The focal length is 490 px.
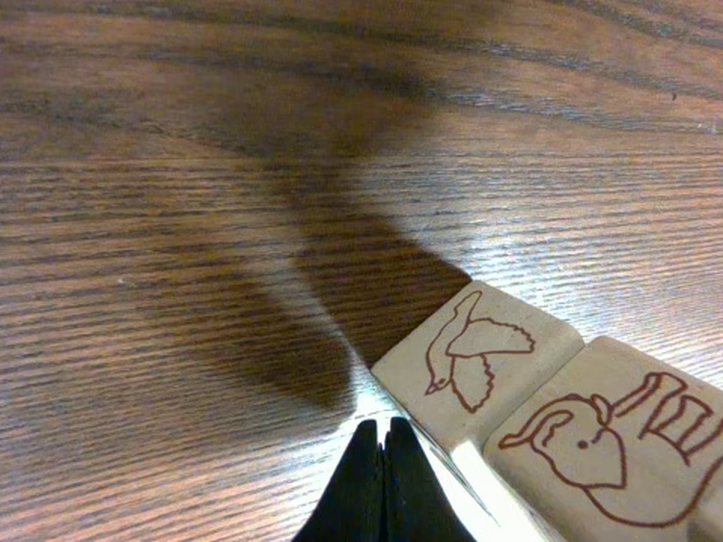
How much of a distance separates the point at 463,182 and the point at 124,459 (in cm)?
8.2

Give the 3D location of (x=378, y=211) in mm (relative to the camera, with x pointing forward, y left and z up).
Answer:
(94, -3, 11)

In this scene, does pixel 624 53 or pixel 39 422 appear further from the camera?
pixel 624 53

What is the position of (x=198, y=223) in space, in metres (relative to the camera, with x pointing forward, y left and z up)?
(0.081, 0.027, 0.008)

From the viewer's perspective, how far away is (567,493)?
0.216ft

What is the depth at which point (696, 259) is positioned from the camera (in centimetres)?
14.0

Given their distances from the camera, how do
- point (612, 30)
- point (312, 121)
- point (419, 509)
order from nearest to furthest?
point (419, 509)
point (312, 121)
point (612, 30)

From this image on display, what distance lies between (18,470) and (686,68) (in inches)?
6.46

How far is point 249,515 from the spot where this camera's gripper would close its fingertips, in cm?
3.2

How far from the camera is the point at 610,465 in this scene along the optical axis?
0.065 metres

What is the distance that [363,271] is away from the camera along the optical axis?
9.6cm

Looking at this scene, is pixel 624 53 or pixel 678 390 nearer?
pixel 678 390

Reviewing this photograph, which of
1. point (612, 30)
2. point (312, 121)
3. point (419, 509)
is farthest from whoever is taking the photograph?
point (612, 30)

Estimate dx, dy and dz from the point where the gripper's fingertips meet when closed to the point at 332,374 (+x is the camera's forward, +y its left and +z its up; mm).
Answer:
(4, 10, 13)

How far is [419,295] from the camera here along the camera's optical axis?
0.336ft

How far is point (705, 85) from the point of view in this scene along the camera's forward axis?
0.122 meters

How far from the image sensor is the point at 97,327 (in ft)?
0.261

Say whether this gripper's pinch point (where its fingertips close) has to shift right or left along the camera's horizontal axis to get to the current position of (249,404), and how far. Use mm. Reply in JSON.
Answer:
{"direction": "left", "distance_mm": 26}

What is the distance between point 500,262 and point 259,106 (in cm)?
6.1

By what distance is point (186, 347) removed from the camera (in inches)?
3.38

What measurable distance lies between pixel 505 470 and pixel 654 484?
0.069 feet

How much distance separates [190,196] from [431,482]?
57mm

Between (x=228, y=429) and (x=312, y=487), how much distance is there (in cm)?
2.5

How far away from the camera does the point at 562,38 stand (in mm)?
100

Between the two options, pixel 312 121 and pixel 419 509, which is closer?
pixel 419 509

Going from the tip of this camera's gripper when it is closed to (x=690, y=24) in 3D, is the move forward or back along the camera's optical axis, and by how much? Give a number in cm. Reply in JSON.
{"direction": "forward", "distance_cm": 2.0}

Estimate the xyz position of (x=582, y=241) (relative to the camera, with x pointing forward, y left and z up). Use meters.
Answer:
(0.118, -0.055, 0.007)
